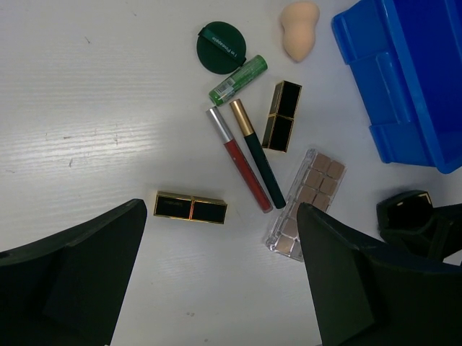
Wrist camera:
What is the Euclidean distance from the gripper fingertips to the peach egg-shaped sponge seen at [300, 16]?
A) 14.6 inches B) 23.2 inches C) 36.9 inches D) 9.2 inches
D)
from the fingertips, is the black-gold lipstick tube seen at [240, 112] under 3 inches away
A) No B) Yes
A)
